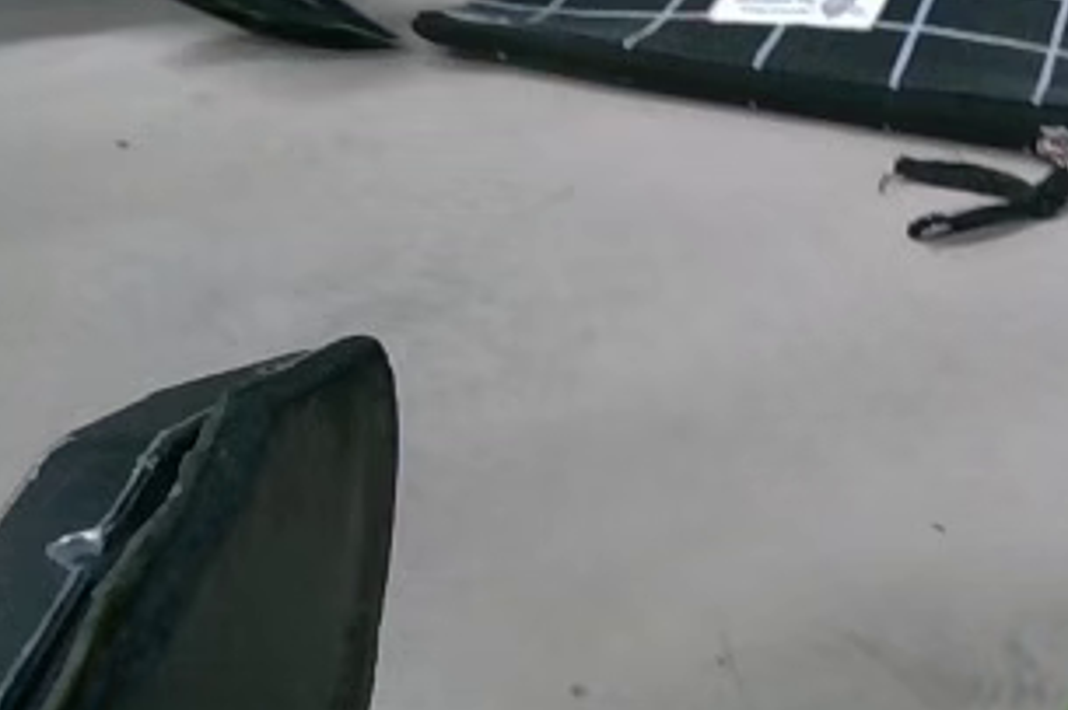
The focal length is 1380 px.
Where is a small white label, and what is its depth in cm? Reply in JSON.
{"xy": [807, 8], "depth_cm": 42.5}
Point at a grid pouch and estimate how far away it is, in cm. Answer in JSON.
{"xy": [926, 33], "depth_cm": 40.9}
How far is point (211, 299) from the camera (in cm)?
31.0
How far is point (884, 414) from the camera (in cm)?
27.7
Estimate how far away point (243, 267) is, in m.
0.322
